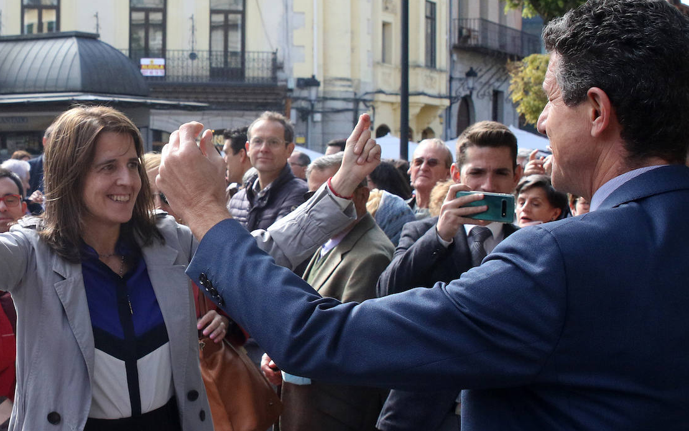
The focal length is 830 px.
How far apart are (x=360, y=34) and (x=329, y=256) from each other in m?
21.5

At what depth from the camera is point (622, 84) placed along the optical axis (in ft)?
5.11

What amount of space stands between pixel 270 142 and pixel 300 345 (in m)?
4.61

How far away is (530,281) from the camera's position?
146cm

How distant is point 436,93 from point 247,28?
6.76 metres

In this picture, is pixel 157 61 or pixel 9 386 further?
pixel 157 61

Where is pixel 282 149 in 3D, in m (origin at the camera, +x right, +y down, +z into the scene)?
(-0.45, -0.48, 6.06)

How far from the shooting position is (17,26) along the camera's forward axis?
24.2 m

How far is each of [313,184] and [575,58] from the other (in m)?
3.08

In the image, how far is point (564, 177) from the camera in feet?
5.62

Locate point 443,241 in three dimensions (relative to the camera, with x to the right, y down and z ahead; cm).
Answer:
(39, 11, 331)

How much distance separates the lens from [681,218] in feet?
5.07

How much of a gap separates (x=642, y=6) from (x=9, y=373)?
3.15 meters

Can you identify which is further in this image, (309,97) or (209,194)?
(309,97)

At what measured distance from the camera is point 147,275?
9.43 feet

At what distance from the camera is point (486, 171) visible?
3777 mm

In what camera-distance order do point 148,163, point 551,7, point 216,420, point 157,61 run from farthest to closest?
1. point 157,61
2. point 551,7
3. point 148,163
4. point 216,420

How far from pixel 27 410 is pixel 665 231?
1.98 m

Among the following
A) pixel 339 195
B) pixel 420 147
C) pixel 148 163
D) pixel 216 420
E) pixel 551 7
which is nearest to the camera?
pixel 339 195

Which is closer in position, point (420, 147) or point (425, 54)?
point (420, 147)

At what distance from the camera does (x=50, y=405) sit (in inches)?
101

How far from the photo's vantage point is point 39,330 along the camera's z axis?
263cm

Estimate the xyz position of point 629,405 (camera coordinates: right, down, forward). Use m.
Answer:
(0.50, 0.33, 1.47)
